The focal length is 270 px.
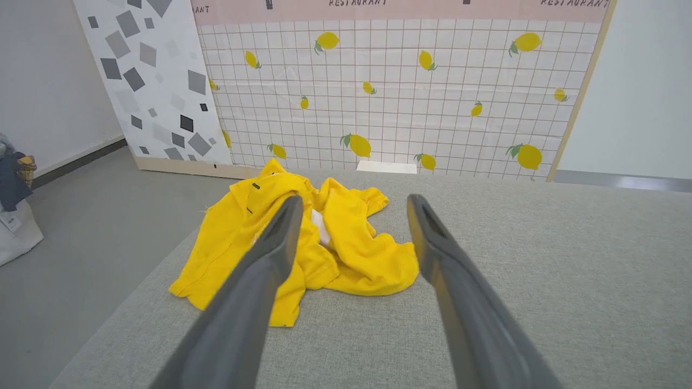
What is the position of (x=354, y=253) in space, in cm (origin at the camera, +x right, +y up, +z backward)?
(1.2, -7.3, -28.0)

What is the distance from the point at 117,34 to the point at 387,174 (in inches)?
47.07

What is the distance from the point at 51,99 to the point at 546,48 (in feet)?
6.71

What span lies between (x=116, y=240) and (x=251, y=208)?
0.94 metres

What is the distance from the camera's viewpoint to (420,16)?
2.513ft

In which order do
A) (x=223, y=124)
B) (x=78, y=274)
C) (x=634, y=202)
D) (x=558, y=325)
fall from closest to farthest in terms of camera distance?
(x=558, y=325), (x=634, y=202), (x=78, y=274), (x=223, y=124)

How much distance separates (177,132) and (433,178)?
1.14 m

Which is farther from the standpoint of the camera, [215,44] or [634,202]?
[215,44]

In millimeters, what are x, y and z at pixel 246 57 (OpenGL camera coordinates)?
(-337, 446, -929)

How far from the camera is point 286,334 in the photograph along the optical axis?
0.775 ft

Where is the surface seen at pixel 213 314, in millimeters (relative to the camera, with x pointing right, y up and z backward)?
(-30, -30, -61)

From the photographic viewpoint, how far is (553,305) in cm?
23.9

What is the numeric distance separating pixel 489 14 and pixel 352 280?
84.1 cm

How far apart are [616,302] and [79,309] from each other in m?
1.12

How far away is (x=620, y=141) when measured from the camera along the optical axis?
3.154 ft

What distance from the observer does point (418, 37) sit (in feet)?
2.61

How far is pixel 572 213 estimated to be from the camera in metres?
0.36

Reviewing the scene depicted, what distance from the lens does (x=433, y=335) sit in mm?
226

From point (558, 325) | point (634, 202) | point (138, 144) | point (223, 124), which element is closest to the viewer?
point (558, 325)

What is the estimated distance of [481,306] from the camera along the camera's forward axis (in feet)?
0.21

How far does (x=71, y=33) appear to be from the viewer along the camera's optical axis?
123.3 cm

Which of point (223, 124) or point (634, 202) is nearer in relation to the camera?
point (634, 202)

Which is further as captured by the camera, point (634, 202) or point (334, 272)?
point (634, 202)
